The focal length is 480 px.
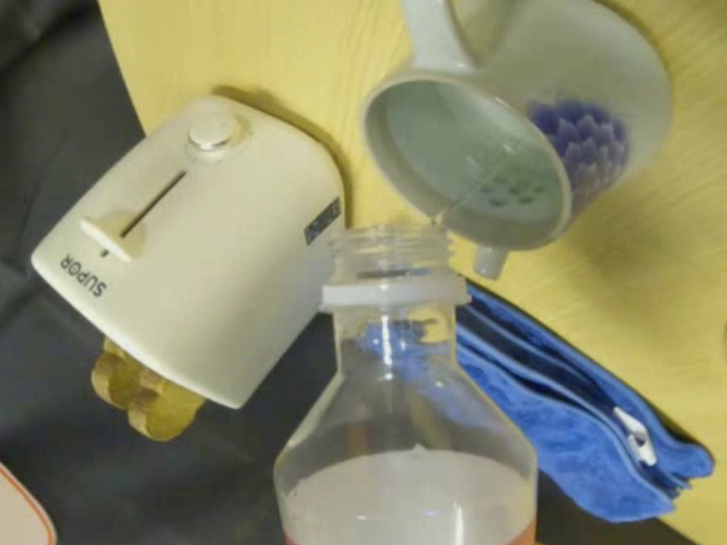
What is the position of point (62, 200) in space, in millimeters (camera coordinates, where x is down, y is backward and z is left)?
(-107, -445, 331)

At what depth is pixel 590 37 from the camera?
0.376 feet

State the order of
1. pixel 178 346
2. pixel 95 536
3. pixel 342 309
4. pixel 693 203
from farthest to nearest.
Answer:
1. pixel 95 536
2. pixel 178 346
3. pixel 693 203
4. pixel 342 309

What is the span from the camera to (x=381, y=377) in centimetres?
9.4

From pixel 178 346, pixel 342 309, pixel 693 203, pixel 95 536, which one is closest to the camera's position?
pixel 342 309

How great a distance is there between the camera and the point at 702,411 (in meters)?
0.24

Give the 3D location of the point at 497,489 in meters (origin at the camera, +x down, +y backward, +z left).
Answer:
(0.048, -0.081, -0.026)

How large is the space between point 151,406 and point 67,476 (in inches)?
7.47

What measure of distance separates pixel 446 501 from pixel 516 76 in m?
0.12

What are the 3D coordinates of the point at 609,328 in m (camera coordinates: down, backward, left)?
(0.034, -0.255, -0.148)

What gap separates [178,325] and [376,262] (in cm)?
16.9

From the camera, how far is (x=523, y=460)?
8.9 centimetres

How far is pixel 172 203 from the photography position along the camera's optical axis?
0.24 metres

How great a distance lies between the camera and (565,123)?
11.0 cm

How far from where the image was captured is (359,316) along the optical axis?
9.6cm

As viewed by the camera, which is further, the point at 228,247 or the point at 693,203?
the point at 228,247

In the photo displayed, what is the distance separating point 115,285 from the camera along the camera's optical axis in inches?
8.67

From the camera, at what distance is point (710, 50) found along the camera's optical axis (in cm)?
10.8

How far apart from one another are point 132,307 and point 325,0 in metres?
0.20

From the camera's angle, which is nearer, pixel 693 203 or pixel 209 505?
pixel 693 203

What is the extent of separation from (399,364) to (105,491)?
413 mm

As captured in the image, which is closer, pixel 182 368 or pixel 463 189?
pixel 463 189

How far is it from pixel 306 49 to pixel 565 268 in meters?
0.20
